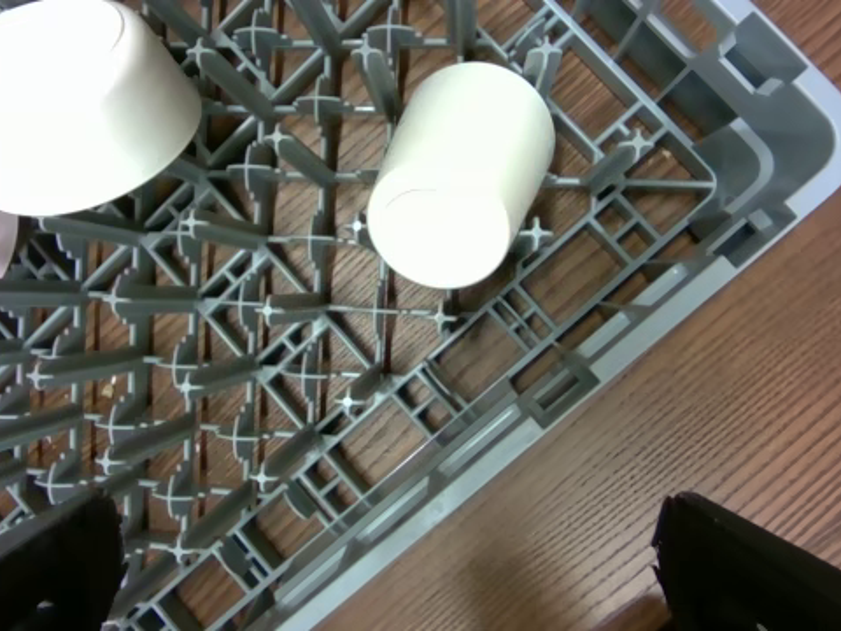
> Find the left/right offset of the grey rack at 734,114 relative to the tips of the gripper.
15.4 cm to the right
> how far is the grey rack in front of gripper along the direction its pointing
around 19.7 cm
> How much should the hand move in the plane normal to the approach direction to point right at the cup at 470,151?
2.9 cm to the right / 3.8 cm up
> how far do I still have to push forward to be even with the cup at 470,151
around 14.6 cm
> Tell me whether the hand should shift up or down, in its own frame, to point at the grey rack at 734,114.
up
